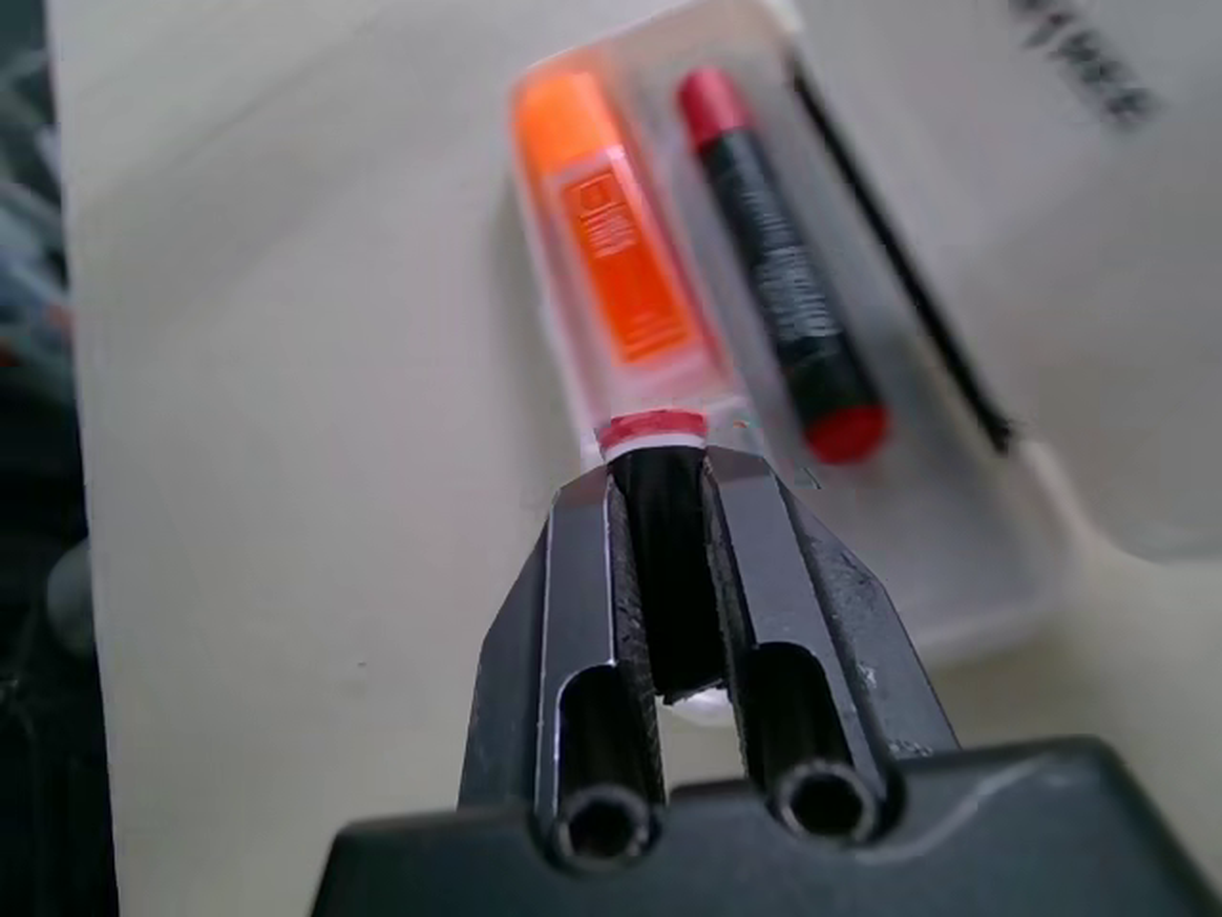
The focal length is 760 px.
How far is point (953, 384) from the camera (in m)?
0.17
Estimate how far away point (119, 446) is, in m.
0.23
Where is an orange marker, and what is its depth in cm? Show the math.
Location: (575, 144)
Edge pixels: (568, 246), (653, 211)
Apparent size = √((653 - 568)² + (246 - 211)²) = 92 px
Real size ≈ 2.4 cm
Depth = focal length · real size / apparent size = 760 · 2.4 / 92 = 19.8 cm
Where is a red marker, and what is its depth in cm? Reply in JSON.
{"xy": [842, 411], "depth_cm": 16.1}
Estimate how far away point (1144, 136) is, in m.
0.11
